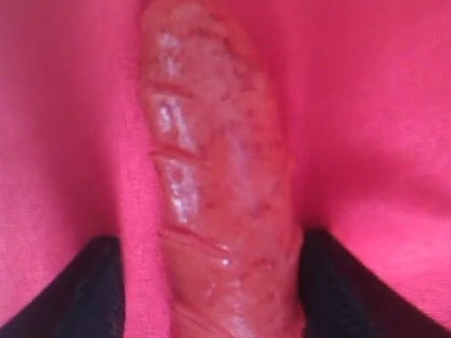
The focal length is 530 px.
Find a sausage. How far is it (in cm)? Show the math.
Pixel: (232, 237)
Edge pixels: (163, 203), (290, 189)
Apparent span = √((290 − 163)² + (203 − 189)²) = 128 px
Real span ≈ 2.6 cm
Distance from the camera = focal length × real span ÷ apparent span = 530 × 2.6 ÷ 128 = 10.8 cm
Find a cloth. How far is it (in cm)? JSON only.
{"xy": [396, 4], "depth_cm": 11.2}
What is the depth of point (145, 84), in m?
0.11
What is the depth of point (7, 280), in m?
0.14
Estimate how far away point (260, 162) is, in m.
0.10
